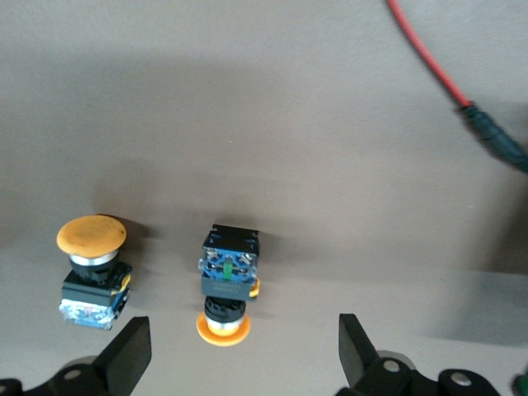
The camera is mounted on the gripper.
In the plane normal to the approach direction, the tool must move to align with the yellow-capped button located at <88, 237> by 10.1 cm left and 3.7 cm up.
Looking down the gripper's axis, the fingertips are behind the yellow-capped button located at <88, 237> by 3.7 cm.
